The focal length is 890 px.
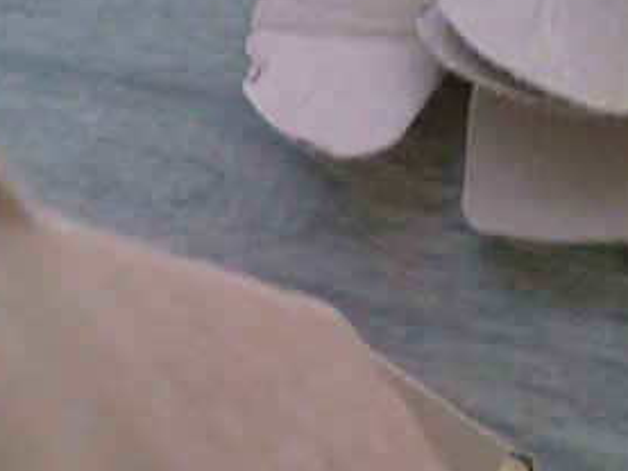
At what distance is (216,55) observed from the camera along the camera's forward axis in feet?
0.837

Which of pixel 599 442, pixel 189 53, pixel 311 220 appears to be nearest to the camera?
pixel 599 442

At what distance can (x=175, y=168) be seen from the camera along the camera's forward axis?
0.803 feet

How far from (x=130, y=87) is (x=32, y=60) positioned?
0.043 meters

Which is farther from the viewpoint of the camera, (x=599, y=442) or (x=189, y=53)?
(x=189, y=53)

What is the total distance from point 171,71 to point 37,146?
1.89 inches

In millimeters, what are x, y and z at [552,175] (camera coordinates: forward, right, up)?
(193, 50, 13)

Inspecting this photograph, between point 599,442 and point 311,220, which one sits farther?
point 311,220

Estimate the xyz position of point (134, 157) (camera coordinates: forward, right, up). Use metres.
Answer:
(0.252, -0.051, 0.022)

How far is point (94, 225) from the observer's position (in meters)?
0.245

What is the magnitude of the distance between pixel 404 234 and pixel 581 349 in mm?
49

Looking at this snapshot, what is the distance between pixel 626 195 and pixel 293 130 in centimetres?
7.2

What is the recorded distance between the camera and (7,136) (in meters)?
0.273

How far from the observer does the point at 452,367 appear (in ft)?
0.647

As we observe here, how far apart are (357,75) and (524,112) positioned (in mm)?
41

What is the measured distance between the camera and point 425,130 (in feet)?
0.728

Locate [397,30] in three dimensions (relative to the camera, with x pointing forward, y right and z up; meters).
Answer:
(0.231, 0.021, 0.052)

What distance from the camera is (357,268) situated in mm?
214

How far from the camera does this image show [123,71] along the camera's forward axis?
0.266m

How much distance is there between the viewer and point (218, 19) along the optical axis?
260 millimetres

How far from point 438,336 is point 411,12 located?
0.086 m

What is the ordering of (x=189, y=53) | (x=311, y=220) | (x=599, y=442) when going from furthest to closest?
(x=189, y=53), (x=311, y=220), (x=599, y=442)
